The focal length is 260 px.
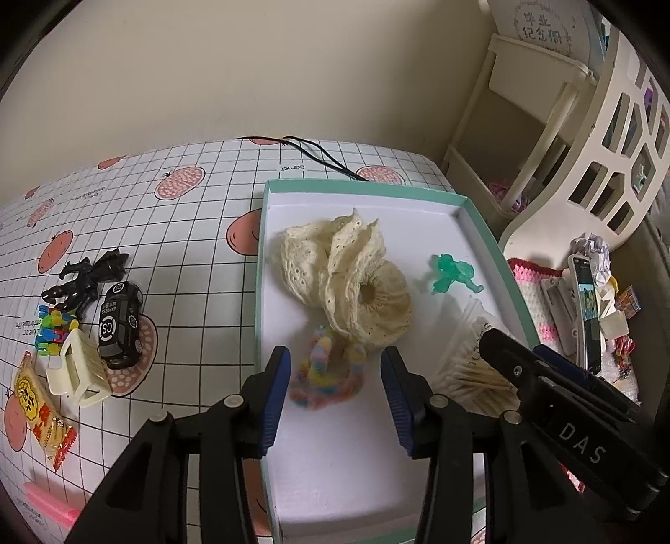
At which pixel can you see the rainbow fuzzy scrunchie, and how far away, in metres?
(327, 377), 0.145 metres

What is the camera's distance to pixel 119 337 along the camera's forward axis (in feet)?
0.417

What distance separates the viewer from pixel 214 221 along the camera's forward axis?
0.228 meters

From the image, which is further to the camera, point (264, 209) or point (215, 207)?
point (215, 207)

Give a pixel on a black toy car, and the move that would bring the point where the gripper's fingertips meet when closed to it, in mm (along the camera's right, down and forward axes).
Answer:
(119,324), offset (-148, -9, 1)

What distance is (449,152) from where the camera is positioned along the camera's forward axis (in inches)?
16.86

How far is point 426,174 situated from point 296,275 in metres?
0.294

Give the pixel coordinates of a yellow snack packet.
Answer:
(40, 414)

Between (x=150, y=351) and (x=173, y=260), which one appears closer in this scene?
(x=150, y=351)

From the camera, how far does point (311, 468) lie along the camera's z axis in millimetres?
130

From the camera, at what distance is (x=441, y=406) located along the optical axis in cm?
7.3

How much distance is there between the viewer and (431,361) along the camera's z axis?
181 millimetres

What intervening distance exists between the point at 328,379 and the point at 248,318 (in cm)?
7.6

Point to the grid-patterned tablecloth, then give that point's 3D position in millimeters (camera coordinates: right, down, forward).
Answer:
[168,234], at (-162, -52, 210)

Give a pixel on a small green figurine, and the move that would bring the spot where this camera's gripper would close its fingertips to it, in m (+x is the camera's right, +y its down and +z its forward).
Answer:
(452, 274), offset (0.106, -0.047, 0.081)

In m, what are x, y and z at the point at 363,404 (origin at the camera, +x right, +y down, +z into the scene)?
(0.020, 0.077, 0.158)

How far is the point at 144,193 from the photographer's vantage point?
0.785 ft

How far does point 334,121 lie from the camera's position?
386mm

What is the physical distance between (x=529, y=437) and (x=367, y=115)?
483 mm

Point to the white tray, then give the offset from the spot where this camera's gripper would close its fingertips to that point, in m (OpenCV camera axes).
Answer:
[478, 218], offset (0.163, -0.114, 0.120)

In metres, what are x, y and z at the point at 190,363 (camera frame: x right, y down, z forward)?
(-0.100, 0.052, 0.154)

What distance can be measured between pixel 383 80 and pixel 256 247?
1.195 ft
